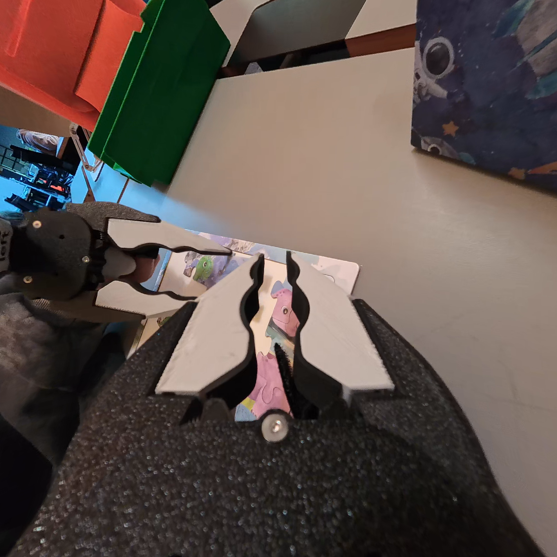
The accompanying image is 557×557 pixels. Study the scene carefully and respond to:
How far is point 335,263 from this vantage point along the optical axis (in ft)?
0.58

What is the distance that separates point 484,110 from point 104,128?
0.63 metres

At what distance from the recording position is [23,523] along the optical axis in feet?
1.08

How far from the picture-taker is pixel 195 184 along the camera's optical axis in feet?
1.18

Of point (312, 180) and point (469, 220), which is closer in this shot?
point (469, 220)

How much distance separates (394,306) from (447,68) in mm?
122

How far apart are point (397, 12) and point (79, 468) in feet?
1.10

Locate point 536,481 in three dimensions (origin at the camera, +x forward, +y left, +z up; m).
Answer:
(0.094, -0.104, -0.082)

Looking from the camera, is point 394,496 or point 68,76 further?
point 68,76

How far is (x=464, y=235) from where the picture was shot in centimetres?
13.0

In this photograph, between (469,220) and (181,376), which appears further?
(469,220)

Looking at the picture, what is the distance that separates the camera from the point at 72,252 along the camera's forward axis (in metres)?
0.19

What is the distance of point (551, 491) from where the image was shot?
92 mm

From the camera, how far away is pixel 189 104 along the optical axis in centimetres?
39.4

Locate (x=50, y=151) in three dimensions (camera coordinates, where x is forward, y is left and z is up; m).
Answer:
(2.627, 2.562, 1.427)

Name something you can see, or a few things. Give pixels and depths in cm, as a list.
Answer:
- orange bin (53, 53): 43.1 cm
- green bin (157, 90): 35.5 cm

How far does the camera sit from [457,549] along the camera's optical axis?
0.121 ft

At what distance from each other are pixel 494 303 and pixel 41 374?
0.46 m
